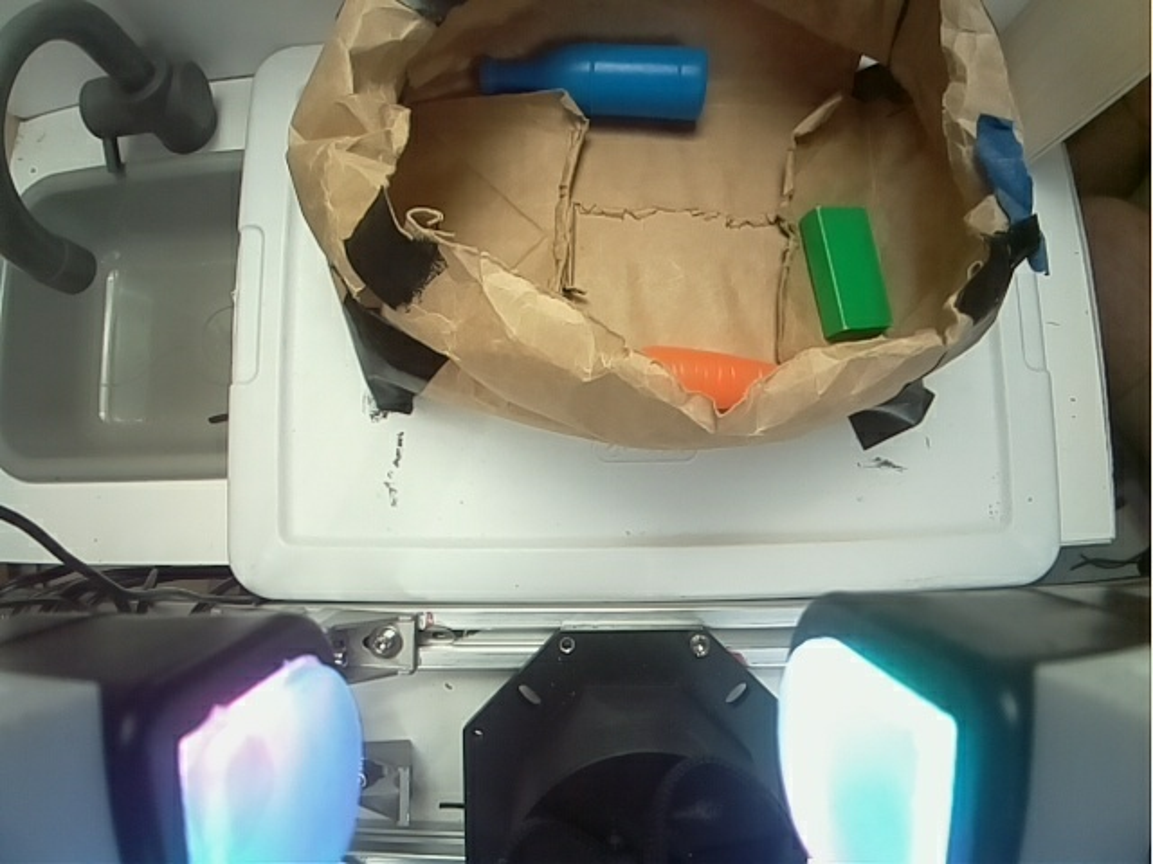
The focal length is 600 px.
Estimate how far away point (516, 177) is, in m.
0.294
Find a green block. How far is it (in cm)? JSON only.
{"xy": [842, 260], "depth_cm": 26.8}
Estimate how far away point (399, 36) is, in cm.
19.8
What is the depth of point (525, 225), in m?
0.291
